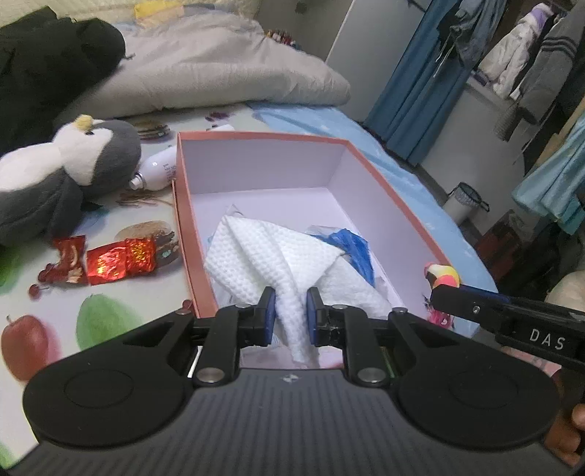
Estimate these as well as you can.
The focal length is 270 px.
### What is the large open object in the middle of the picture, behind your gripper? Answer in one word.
Box

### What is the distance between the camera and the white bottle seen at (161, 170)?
~392mm

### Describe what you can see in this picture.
Your black gripper is at a large open container with white cloth and something blue in it, on a surface with a fruit-patterned covering, with a grey plush toy and small red items to the left and bedding behind.

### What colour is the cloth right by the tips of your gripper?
The cloth is white.

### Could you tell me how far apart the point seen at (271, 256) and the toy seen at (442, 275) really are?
~127mm

